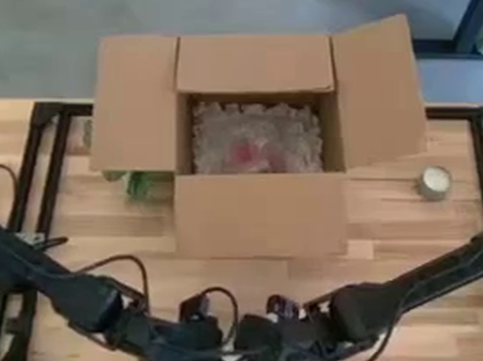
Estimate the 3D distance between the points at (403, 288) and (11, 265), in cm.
47.3
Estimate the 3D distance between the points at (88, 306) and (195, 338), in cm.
15.4
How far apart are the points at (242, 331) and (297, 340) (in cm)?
11.7
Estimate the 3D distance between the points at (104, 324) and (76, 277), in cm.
7.1
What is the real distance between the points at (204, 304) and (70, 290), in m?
0.21
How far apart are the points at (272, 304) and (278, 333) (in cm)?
17.6
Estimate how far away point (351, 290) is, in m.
0.71
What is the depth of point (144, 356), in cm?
70.5
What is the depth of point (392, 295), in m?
0.69
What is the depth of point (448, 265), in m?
0.67
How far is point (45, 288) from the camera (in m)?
0.70
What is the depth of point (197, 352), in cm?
77.2
